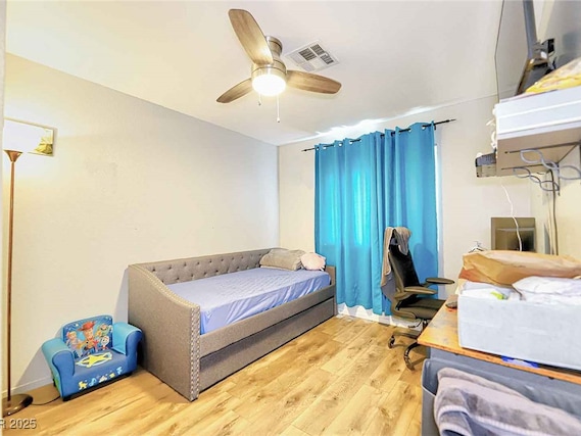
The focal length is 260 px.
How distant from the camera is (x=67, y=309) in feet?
7.35

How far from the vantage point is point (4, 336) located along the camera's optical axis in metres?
1.94

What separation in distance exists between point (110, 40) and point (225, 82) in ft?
2.65

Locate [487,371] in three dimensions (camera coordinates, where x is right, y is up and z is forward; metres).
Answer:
(0.69, -0.54, 0.86)

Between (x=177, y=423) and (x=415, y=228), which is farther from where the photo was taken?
(x=415, y=228)

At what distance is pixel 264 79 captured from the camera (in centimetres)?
170

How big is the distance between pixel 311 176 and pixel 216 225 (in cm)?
155

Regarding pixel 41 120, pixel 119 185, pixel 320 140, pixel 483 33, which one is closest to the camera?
pixel 483 33

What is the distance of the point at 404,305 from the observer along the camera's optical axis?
7.69 feet

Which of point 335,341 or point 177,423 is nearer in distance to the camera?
point 177,423

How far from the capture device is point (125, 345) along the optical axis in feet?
7.18

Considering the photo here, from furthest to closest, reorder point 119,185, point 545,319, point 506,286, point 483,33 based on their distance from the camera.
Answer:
1. point 119,185
2. point 483,33
3. point 506,286
4. point 545,319

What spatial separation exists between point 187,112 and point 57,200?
1.51m

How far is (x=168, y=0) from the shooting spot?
148 cm

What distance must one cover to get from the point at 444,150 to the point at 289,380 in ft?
9.15

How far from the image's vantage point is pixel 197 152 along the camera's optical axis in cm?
317

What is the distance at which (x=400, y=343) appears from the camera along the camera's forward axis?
2.61m

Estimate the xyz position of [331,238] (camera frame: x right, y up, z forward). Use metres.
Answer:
(0.59, -0.28, 3.55)

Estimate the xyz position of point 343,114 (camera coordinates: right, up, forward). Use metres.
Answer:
(0.64, 1.21, 2.98)

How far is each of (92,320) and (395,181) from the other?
129 inches

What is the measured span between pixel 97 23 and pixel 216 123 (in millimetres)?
1654

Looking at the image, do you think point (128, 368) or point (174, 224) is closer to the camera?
point (128, 368)

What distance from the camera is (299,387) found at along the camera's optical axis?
6.52 feet
